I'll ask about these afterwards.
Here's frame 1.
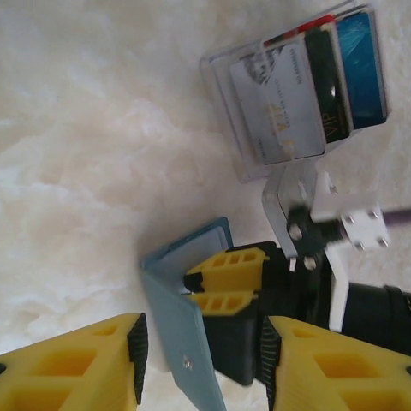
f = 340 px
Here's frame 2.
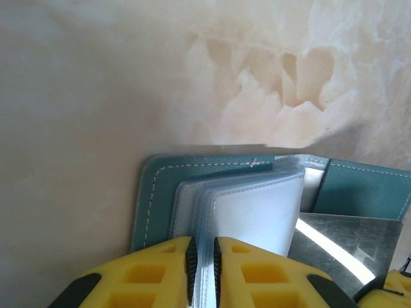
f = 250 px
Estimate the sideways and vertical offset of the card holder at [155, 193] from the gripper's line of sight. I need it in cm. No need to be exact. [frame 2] You'd go 2 cm to the left and 3 cm up.
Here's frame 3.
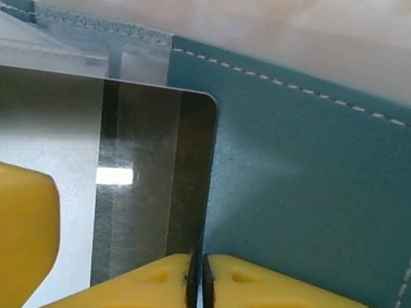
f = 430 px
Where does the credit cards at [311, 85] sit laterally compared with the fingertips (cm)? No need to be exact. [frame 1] 8 cm to the right, roughly.
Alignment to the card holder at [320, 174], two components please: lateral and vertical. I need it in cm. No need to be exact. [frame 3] Jog 2 cm to the right and 3 cm up.
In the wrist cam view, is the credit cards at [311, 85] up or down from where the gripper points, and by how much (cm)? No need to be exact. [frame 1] That's 4 cm up, gripper frame.
